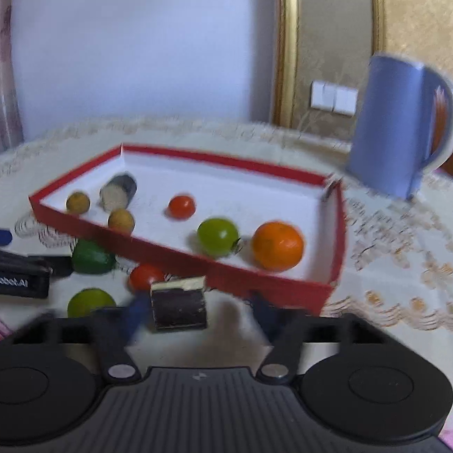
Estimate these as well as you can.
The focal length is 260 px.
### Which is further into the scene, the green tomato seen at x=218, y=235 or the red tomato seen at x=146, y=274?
the green tomato

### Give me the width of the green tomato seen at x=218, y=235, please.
3.1 cm

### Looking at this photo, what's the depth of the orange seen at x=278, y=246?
19.0 cm

